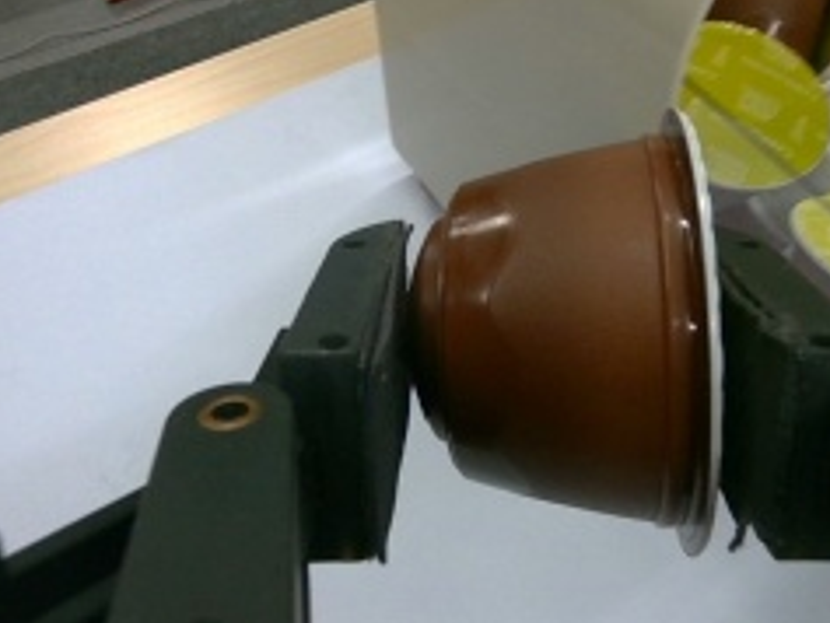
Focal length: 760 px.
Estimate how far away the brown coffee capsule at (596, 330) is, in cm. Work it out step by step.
True span ≈ 3.3 cm
Opposite edges: (415, 330), (705, 330)
Apparent span = 705 - 415 = 290 px
Distance = focal length × true span / apparent span = 760 × 3.3 / 290 = 8.6 cm
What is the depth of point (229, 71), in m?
0.451
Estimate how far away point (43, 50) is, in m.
1.560
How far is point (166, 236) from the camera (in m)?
0.349
